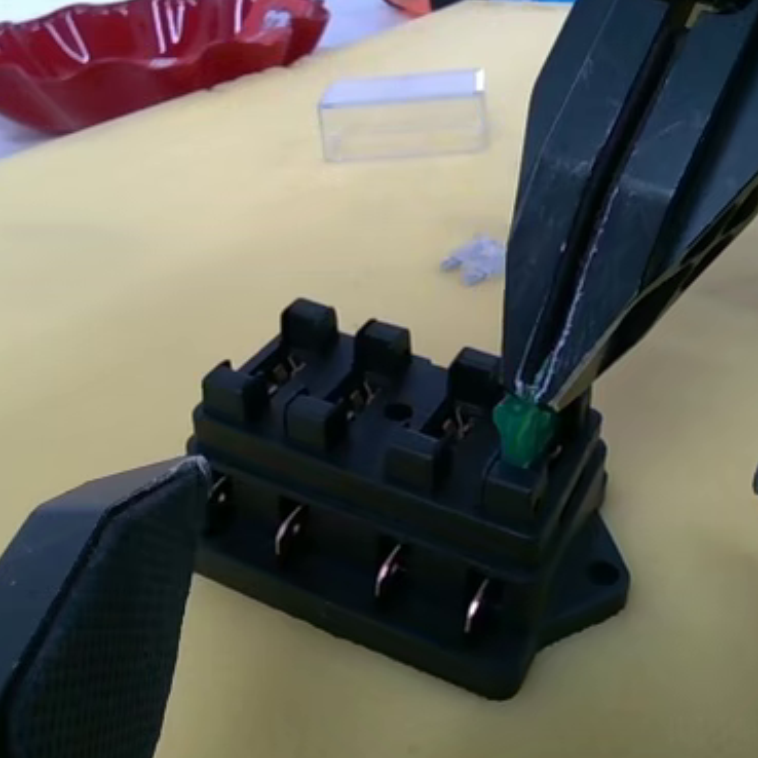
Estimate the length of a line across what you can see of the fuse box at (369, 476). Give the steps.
True span ~ 7.9 cm
Endpoints: (197, 406), (628, 583)
Span in the image = sqrt((628 - 197)**2 + (583 - 406)**2) = 466 px
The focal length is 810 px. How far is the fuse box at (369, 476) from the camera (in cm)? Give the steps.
Depth = focal length * true span / span in the image = 810 * 7.9 / 466 = 13.7 cm
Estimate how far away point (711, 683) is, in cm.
11.8
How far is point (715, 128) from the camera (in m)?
0.10
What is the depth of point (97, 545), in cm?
7.0
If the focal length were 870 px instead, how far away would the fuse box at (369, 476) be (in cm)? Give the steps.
Depth = focal length * true span / span in the image = 870 * 7.9 / 466 = 14.7 cm
